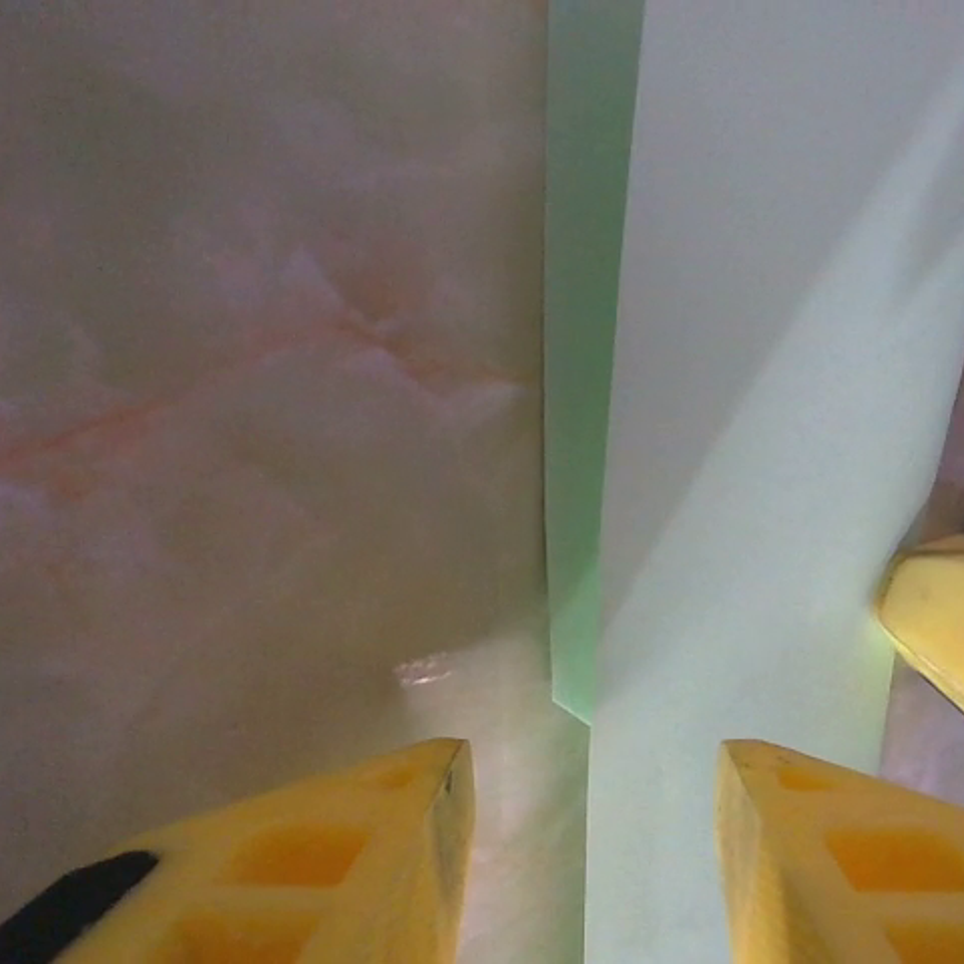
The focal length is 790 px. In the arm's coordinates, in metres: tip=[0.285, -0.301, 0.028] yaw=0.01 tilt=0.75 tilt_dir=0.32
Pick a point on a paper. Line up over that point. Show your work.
Paper: pixel (828, 145)
Spot straight below the gripper: (519, 676)
Error right in the image: about 0.055 m
Error up in the image: about 0.069 m
Image right, in the arm's axes = (cos(yaw), sin(yaw)) = (cos(0.01), sin(0.01)) = (1.000, 0.010)
Image up, in the arm's axes = (-sin(yaw), cos(yaw)) = (-0.010, 1.000)
Move = error right * image right + error up * image up = 0.055 * (1.000, 0.010) + 0.069 * (-0.010, 1.000) = (0.054, 0.070) m
New position = tip + move = (0.285, -0.301) + (0.054, 0.070) = (0.339, -0.231) m
Distance to move = sqrt(0.054^2 + 0.070^2) = 0.088 m
Lined up to begin with (within 0.02 m)? 0.088 >= 0.02, so no
